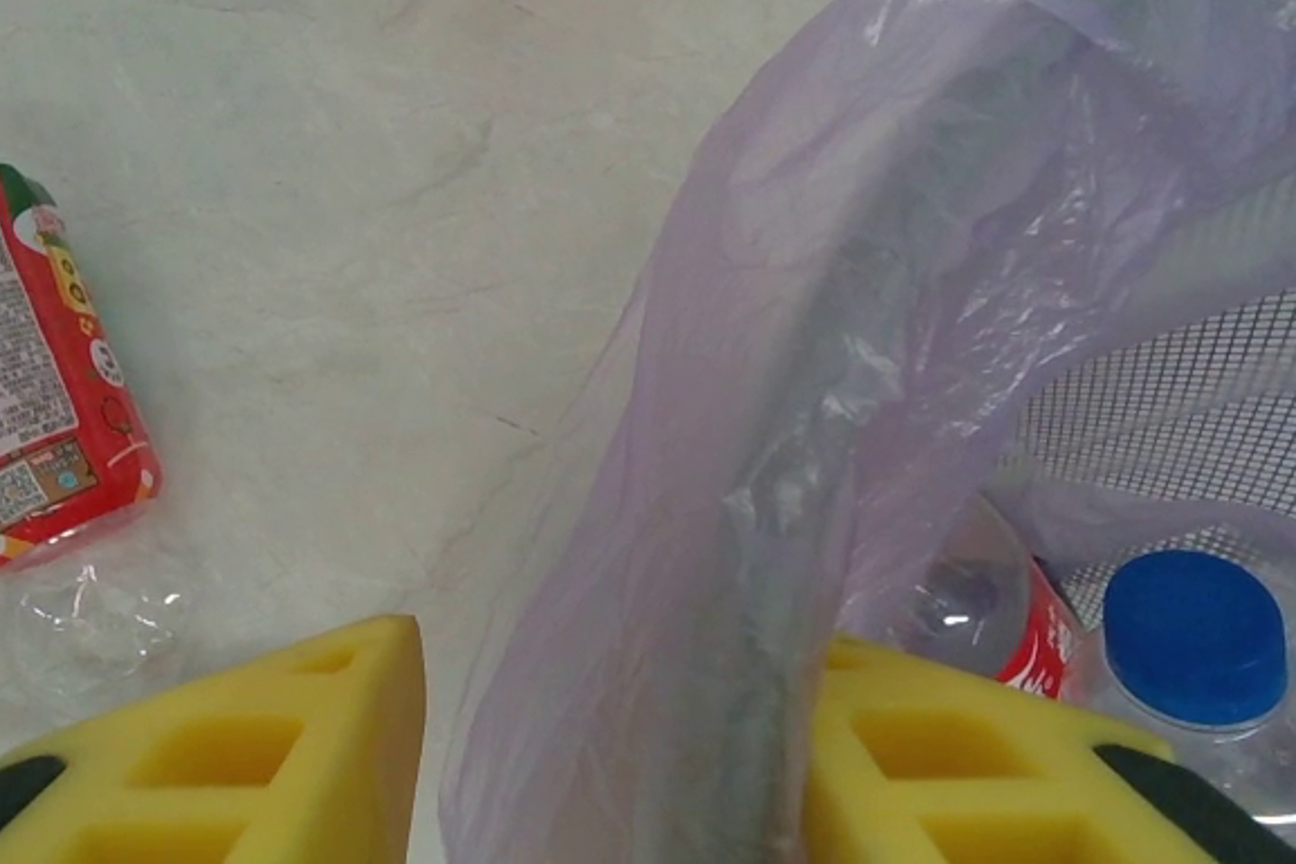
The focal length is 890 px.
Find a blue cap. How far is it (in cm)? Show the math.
Pixel: (1193, 629)
Edges: (1194, 553), (1194, 723)
Apparent size = 723 − 553 = 170 px
True size ≈ 3.4 cm
Distance from the camera = focal length × true size ÷ apparent size = 890 × 3.4 ÷ 170 = 17.8 cm
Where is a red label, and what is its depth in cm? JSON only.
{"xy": [1038, 663], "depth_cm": 20.7}
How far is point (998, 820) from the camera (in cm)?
5.7
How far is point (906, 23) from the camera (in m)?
0.088
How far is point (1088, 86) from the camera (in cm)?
8.8
